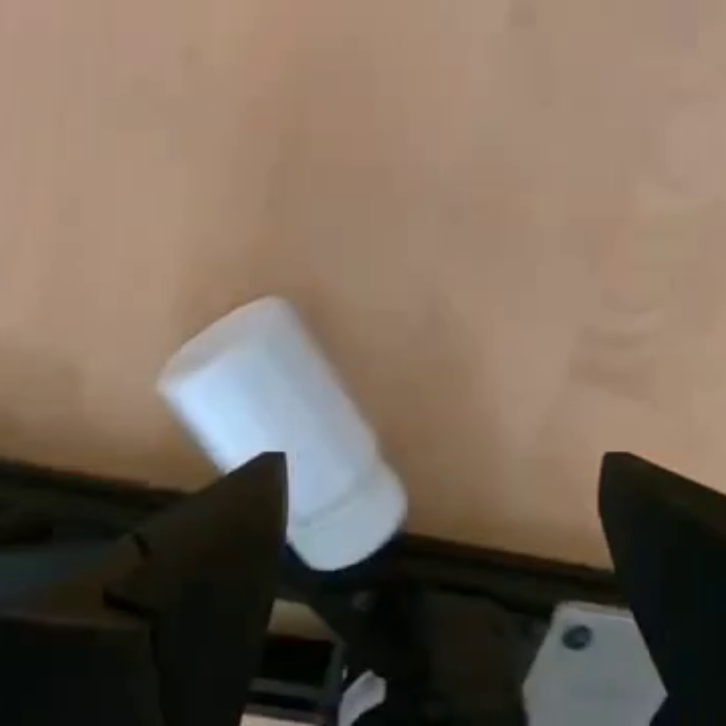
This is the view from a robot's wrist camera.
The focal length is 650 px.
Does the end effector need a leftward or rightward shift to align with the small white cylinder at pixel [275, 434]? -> Pretty sure it's left.
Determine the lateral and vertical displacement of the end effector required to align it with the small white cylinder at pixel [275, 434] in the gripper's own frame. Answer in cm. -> Move 3.8 cm left and 2.3 cm down.
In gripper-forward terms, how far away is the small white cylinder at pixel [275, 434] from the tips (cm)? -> Close to 6.2 cm.
